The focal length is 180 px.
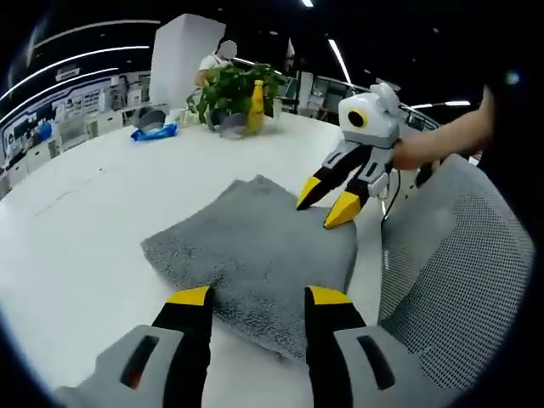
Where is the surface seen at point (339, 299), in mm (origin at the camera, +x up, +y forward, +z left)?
(-53, 87, -43)

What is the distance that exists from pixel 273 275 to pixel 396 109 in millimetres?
243

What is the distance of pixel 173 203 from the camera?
9.50 inches

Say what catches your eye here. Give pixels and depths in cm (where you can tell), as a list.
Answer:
- tabletop (76,238)
- towel (256,246): 16.5 cm

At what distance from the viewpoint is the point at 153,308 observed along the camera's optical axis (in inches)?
4.54

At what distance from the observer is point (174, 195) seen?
0.849 ft

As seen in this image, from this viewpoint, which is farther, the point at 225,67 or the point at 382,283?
the point at 225,67

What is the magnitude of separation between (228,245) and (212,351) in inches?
3.85

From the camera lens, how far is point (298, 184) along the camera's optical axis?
34.0 cm

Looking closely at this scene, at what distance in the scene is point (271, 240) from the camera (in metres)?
0.174

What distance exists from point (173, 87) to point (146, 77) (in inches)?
92.47

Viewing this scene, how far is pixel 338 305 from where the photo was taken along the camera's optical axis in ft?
0.266

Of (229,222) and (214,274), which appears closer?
(214,274)

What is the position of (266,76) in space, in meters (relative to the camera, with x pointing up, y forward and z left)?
(0.515, 0.572, -0.006)

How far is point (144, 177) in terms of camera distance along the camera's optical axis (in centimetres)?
29.4

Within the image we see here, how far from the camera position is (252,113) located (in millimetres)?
577

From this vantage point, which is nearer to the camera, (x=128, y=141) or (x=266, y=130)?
(x=128, y=141)

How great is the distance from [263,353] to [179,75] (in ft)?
11.482
